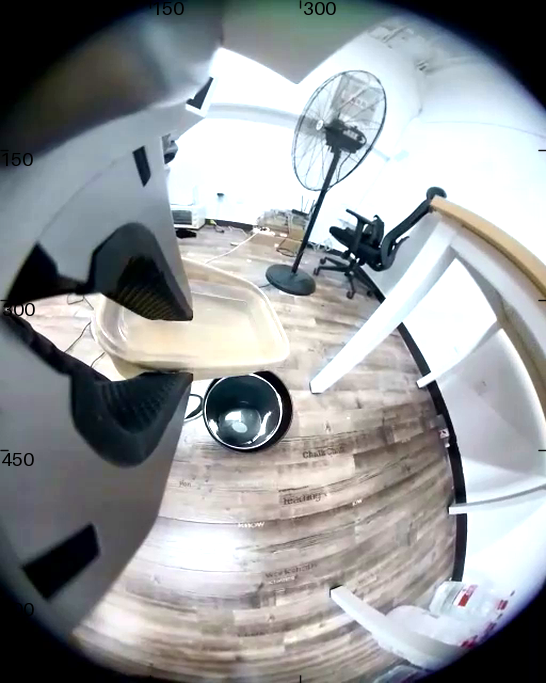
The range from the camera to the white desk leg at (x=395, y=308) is 34.3 centimeters.
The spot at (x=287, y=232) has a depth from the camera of 188.9 centimeters.
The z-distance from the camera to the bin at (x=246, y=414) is 61.8 centimeters.
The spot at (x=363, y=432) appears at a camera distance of 69.9 centimeters.
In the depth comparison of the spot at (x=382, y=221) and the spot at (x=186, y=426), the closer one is the spot at (x=186, y=426).
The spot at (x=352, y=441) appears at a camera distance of 66.3 centimeters.
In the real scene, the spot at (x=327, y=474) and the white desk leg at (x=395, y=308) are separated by 67.4 centimeters, point to point.
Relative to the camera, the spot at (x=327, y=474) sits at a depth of 55.7 centimeters.
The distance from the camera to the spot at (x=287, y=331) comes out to 99.2 centimeters.
